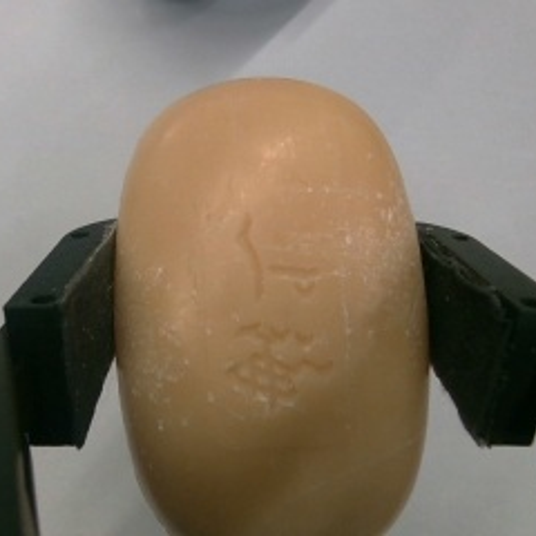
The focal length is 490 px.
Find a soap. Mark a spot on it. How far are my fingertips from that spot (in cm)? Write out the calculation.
Where the fingertips would meet: pixel (256, 247), depth ≈ 10.8 cm
Soap: pixel (271, 331), depth ≈ 7.8 cm
Ahead = object depth - fingertip depth = 7.8 - 10.8 = -3.0 cm
Right of the fingertips ≈ 0.1 cm
Down from the fingertips ≈ 1.5 cm
Distance = √(ahead² + right² + down²) = √((-3.0)² + 0.1² + 1.5²) = 3.4 cm
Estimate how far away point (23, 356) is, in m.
0.073
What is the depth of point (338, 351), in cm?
7.9
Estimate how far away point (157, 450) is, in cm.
8.1
